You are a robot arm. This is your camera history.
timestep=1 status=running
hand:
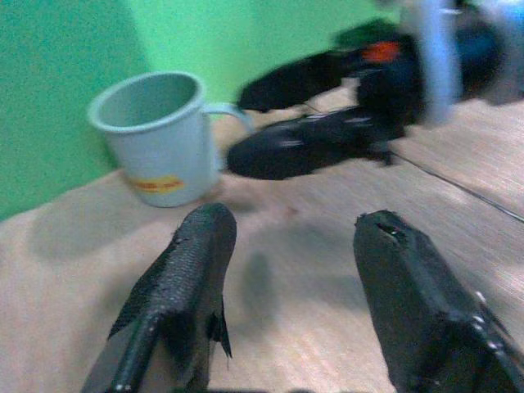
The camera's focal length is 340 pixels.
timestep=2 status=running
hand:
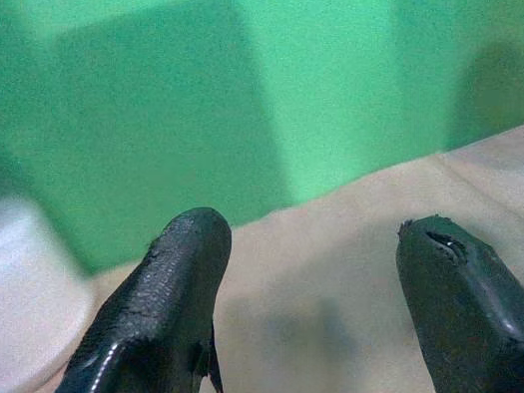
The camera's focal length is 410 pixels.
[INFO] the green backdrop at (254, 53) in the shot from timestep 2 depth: 29.0 centimeters.
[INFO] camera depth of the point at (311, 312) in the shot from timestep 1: 20.1 centimeters.
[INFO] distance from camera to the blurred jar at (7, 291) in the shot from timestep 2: 24.9 centimeters.
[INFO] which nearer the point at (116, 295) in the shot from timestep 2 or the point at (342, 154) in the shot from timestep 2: The point at (116, 295) in the shot from timestep 2.
